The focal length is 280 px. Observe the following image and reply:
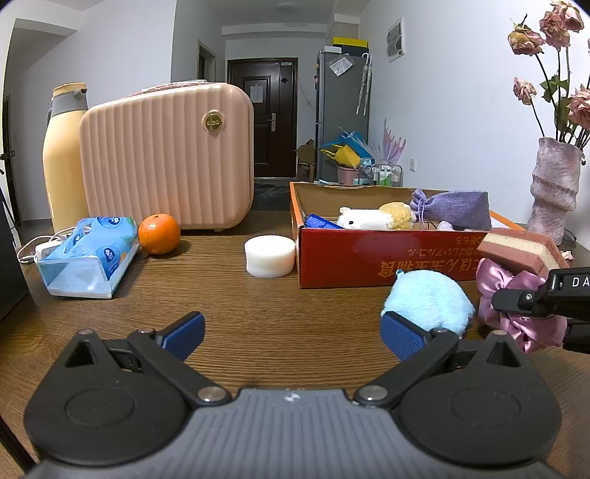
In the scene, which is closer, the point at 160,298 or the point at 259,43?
the point at 160,298

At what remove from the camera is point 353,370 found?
0.635 ft

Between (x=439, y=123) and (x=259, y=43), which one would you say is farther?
(x=259, y=43)

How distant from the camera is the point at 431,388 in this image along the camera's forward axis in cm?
5.7

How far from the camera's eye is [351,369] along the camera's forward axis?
19.5cm

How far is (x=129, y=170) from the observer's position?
0.371 metres

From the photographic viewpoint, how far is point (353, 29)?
8.909 ft

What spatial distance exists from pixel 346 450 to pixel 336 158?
8.903ft

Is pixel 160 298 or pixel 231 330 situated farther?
pixel 160 298

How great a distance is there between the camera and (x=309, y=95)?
413.4 cm

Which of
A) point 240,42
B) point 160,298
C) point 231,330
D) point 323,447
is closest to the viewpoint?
point 323,447

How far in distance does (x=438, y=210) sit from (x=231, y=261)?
29.6 cm

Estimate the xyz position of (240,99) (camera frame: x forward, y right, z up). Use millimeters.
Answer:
(352, -75, 211)

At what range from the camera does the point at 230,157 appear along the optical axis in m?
0.377

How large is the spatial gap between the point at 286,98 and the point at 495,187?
406.0 centimetres

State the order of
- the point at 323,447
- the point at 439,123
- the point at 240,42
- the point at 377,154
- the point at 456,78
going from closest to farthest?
1. the point at 323,447
2. the point at 456,78
3. the point at 439,123
4. the point at 377,154
5. the point at 240,42

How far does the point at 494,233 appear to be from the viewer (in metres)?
0.202

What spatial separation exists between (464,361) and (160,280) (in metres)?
0.313

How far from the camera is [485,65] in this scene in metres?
0.790

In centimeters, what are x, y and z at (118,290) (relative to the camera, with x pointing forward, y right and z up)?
(27.6, -20.7, -5.2)

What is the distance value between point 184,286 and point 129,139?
0.254 m

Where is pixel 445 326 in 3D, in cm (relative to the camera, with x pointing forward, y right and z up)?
(20.6, 13.2, -7.0)

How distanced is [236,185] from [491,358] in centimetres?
38.2
